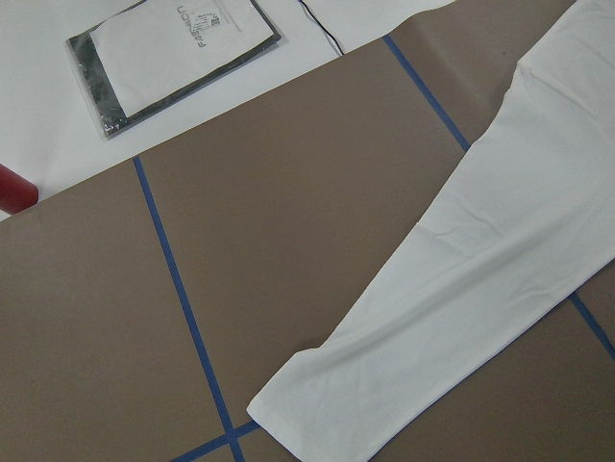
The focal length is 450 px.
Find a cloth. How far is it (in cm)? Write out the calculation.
Pixel: (515, 231)
Edges: (429, 208), (553, 306)
Size in pixels = √((553 - 429)² + (306 - 208)²) = 158 px
True size ≈ 17.2 cm
Distance = focal length × true size / size in pixels = 450 × 17.2 / 158 = 49.0 cm
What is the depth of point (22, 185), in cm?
74.6
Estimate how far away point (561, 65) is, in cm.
58.5
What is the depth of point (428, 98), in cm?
60.1
